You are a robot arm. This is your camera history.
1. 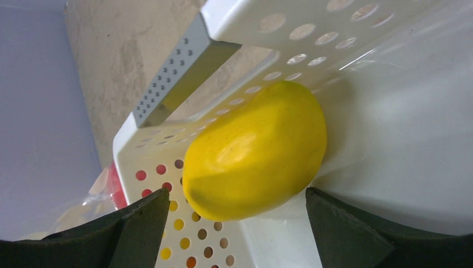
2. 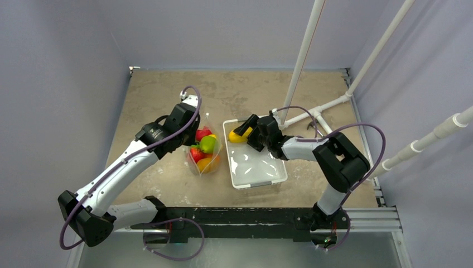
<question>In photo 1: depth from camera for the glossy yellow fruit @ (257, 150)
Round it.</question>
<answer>11cm</answer>
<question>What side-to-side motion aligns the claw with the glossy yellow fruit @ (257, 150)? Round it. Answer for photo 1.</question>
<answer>right 1cm</answer>
